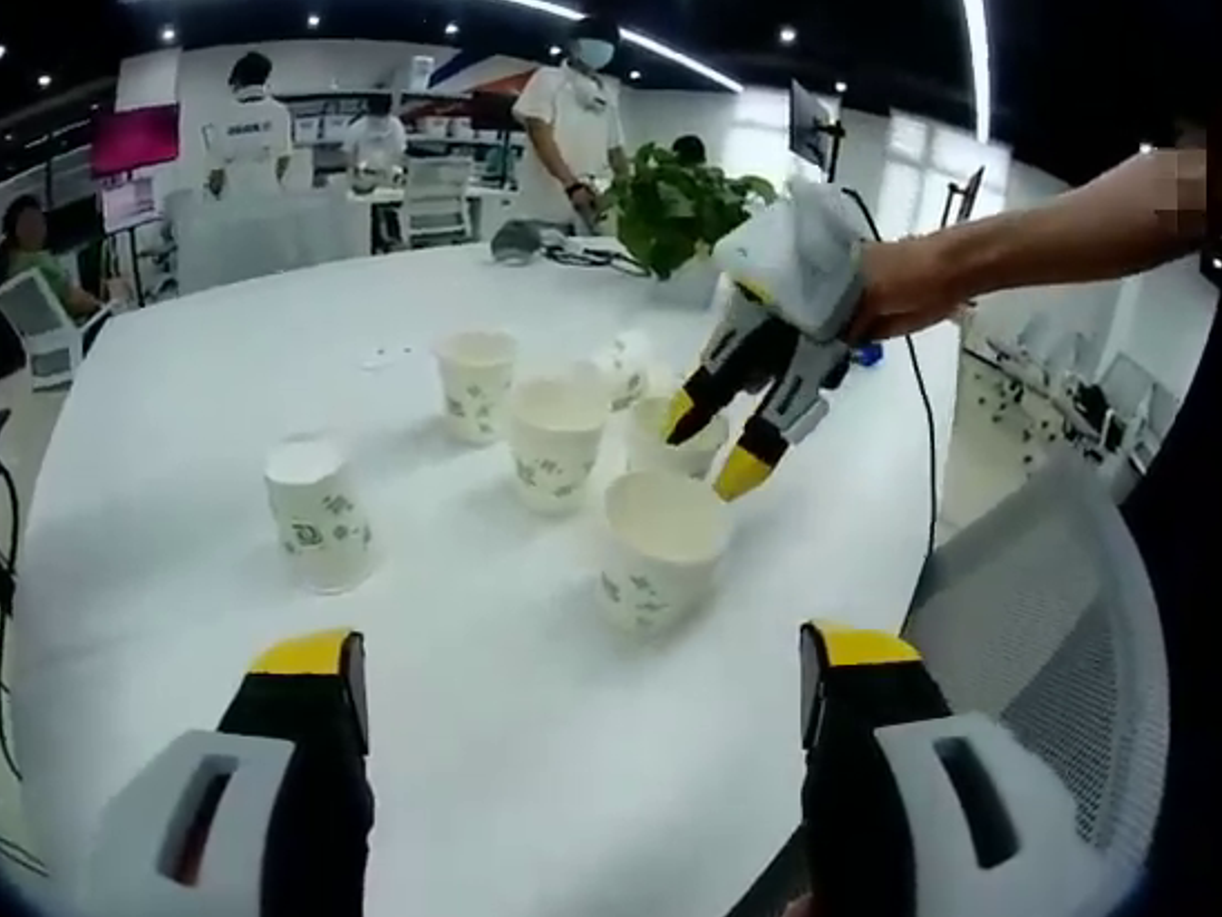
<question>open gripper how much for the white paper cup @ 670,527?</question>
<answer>5.9 centimeters</answer>
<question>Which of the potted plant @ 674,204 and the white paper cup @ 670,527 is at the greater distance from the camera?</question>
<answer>the potted plant</answer>
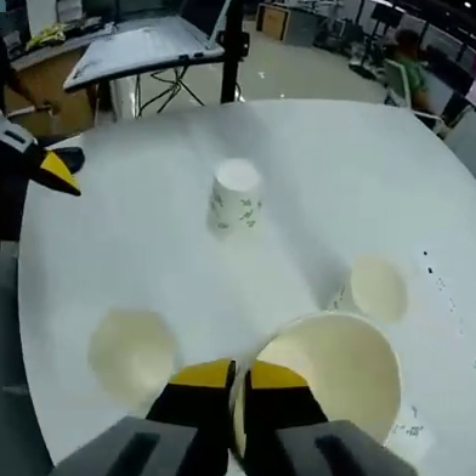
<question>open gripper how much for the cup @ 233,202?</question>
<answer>5.6 centimeters</answer>
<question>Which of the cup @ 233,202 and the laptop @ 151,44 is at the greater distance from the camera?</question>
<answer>the laptop</answer>
